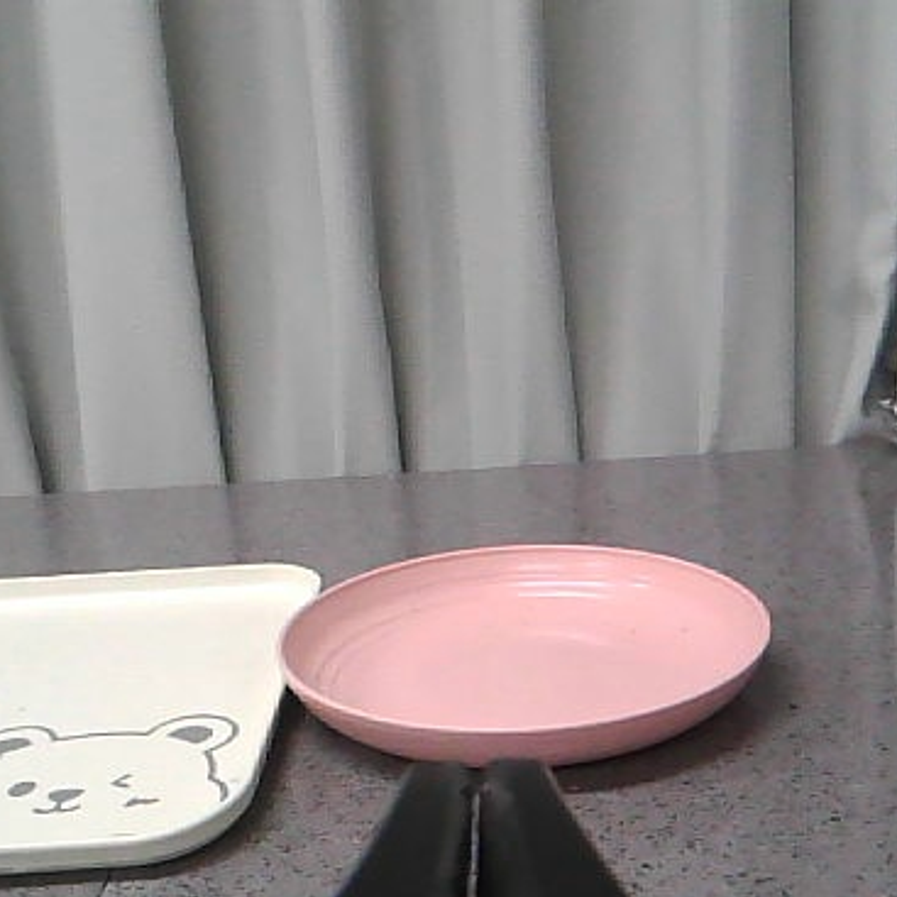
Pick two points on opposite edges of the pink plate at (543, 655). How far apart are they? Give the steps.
True size ≈ 18.5 cm
Edge pixels: (282, 655), (758, 655)
Size in pixels = 758 - 282 = 476 px
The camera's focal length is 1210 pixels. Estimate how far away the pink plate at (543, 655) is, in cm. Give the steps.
Distance from the camera = focal length · true size / size in pixels = 1210 · 18.5 / 476 = 47.0 cm
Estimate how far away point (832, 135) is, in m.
0.818
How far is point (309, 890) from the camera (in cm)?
36.3
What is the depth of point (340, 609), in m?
0.531
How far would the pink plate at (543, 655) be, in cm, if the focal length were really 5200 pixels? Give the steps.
Distance from the camera = focal length · true size / size in pixels = 5200 · 18.5 / 476 = 202.1 cm
